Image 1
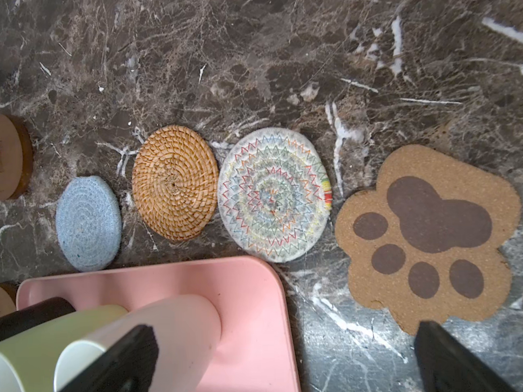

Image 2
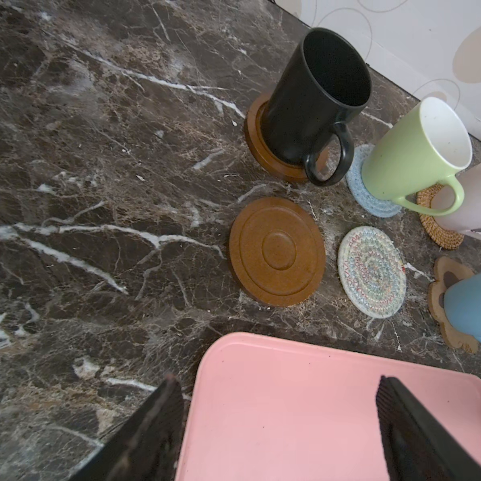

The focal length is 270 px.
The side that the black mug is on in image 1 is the left.
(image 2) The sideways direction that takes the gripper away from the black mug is left.
